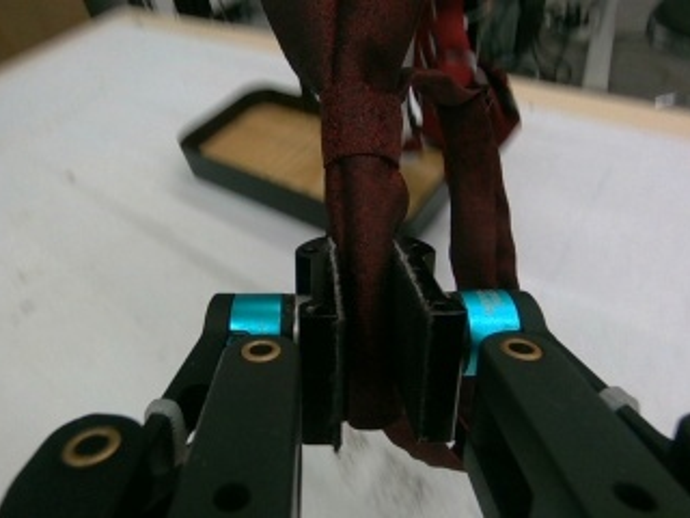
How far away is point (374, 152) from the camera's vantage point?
97mm

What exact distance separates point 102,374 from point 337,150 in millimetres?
214

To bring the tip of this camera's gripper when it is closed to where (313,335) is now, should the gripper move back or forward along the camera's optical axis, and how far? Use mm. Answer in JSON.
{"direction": "back", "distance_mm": 34}

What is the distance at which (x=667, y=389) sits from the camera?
212mm

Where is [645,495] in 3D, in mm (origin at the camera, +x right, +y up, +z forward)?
(29, -23, 47)

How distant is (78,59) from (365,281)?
2.111 feet

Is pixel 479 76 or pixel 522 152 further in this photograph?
pixel 522 152

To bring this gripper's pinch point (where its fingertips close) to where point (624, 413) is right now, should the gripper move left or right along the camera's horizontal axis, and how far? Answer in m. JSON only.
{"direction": "right", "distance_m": 0.035}

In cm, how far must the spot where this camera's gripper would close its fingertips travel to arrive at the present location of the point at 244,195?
23.3

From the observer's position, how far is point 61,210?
13.84 inches

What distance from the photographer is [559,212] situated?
0.292 m

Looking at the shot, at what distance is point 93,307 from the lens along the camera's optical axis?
27.9cm

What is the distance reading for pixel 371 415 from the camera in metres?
0.099

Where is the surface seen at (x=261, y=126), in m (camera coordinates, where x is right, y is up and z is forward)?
(-0.069, 0.109, 0.382)

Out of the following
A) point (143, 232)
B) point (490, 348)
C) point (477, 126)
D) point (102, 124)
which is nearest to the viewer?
point (490, 348)

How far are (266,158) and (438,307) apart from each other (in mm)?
295

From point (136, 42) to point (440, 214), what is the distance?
1.660ft

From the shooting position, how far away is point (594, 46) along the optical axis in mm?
1614

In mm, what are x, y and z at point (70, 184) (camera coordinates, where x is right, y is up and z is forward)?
(-230, 62, 376)

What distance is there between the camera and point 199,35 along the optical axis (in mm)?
580

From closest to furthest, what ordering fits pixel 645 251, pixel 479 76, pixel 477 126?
pixel 477 126 < pixel 479 76 < pixel 645 251

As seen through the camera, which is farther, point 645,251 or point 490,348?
point 645,251

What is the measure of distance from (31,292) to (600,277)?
34.4 cm

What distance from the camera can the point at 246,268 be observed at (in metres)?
0.288

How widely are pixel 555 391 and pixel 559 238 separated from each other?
0.785 feet

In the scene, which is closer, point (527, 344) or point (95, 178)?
point (527, 344)

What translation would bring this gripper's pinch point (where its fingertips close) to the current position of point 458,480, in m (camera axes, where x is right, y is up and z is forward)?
(0.045, -0.084, 0.082)
